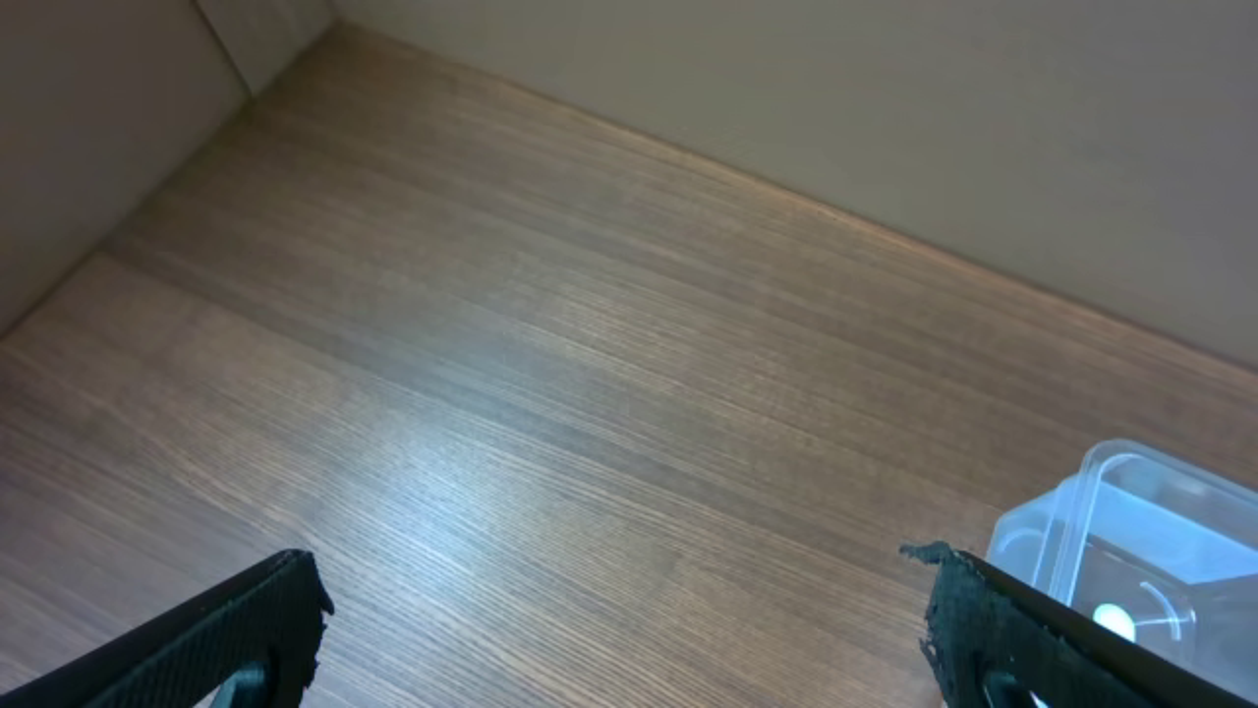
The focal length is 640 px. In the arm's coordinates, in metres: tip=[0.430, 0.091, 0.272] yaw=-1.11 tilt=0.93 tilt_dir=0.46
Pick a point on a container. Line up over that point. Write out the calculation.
Container: pixel (1133, 543)
Spot straight below the gripper: (623, 653)
Offset right in the picture ≈ 0.285 m
Offset up in the picture ≈ 0.056 m
Picture right, in the arm's axes = (cos(yaw), sin(yaw)) = (cos(-1.11), sin(-1.11)) = (0.445, -0.896)
Picture up, in the arm's axes = (-sin(yaw), cos(yaw)) = (0.896, 0.445)
Move = offset right × picture right + offset up × picture up = 0.285 × (0.445, -0.896) + 0.056 × (0.896, 0.445) = (0.177, -0.230) m
New position = tip + move = (0.430, 0.091) + (0.177, -0.230) = (0.607, -0.139) m
Length of the move = √(0.177² + (-0.230)²) = 0.290 m
Lined up before the move (within 0.02 m)? 0.290 ≥ 0.02, so no
